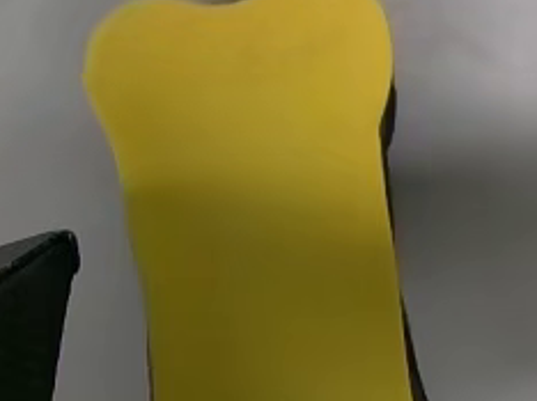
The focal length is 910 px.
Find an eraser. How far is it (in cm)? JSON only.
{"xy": [260, 285], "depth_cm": 10.2}
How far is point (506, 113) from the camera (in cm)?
12.4
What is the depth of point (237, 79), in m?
0.103
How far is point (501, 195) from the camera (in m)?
0.123
